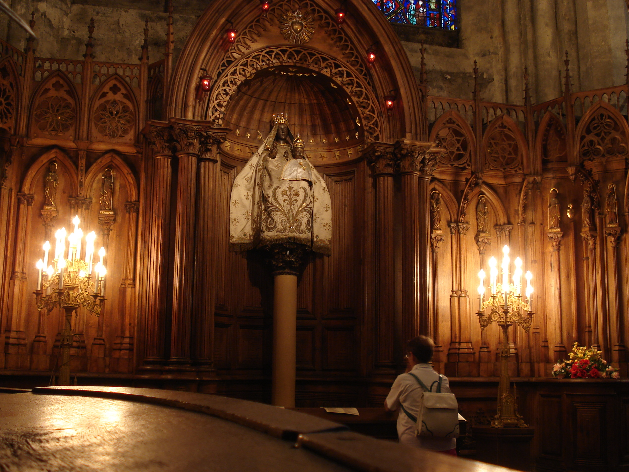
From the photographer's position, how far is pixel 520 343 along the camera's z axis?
8.99 metres

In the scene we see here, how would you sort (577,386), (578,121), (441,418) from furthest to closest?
(578,121), (577,386), (441,418)

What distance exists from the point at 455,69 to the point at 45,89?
247 inches

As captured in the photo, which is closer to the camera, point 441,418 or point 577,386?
point 441,418

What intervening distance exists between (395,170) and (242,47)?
248 cm

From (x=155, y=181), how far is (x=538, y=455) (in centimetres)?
557

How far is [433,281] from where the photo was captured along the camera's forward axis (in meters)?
8.86

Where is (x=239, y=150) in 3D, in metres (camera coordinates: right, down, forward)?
(-0.99, -1.13, 9.10)

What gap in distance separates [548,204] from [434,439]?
19.5 ft

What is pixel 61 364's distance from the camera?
6641 mm

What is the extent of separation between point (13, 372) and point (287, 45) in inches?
198

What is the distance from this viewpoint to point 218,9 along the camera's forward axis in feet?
27.7

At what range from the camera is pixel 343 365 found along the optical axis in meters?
8.76

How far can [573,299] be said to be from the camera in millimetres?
8887

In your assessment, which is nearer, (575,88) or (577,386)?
(577,386)

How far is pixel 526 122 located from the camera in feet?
31.0

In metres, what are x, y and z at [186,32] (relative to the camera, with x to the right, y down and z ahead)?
(-1.85, -2.94, 9.95)

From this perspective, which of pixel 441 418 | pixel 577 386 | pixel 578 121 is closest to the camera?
pixel 441 418

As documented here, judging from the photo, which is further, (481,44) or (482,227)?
(481,44)

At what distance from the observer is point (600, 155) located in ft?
29.7

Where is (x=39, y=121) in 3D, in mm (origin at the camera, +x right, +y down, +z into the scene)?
(-3279, -1359, 8164)

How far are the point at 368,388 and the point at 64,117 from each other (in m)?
4.88

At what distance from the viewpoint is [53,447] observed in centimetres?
134
